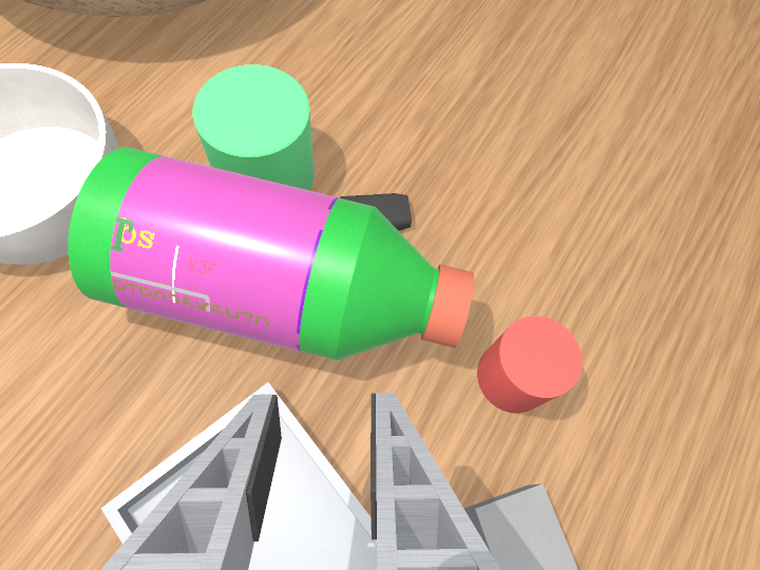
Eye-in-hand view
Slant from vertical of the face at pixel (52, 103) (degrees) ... 10
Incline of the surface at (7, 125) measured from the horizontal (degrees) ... 72
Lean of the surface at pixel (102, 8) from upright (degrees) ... 31
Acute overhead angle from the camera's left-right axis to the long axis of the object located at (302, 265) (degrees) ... 13
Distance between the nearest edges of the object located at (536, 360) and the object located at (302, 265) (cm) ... 1.5
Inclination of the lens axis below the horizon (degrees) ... 67
